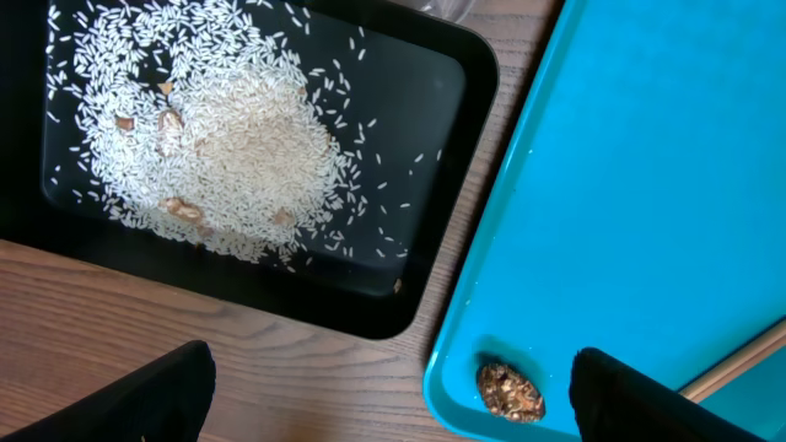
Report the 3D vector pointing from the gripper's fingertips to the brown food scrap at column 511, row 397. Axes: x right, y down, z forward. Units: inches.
(3.2, 3.5, 7.1)

